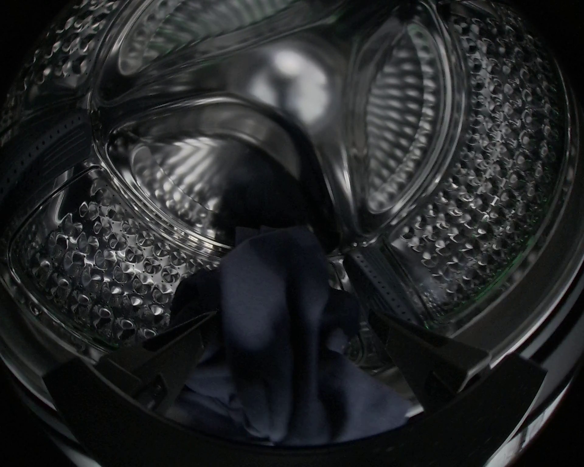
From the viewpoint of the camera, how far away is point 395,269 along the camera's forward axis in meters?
0.203

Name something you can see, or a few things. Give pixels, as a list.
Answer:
- steel drum (486, 169)
- dark blue garment (274, 292)

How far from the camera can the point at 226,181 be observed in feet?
0.598

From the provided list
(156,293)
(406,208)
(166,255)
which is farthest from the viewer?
(406,208)

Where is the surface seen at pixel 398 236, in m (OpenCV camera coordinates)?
(0.175, 0.006, 0.231)

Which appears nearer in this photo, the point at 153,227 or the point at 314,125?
the point at 314,125

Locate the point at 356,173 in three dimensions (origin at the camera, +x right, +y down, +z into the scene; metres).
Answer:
(0.076, -0.071, 0.171)

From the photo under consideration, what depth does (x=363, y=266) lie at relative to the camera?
0.652 feet

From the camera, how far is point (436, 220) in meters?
0.182

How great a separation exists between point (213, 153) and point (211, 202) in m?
0.070

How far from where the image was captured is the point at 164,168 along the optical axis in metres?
0.154

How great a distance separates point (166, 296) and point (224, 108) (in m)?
0.217

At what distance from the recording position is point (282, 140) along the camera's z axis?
144 mm

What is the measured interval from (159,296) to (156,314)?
0.022 metres

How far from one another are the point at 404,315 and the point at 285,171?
0.206 metres

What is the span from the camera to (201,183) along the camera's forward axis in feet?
0.595

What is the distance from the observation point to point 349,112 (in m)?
0.122

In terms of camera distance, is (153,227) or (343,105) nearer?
(343,105)
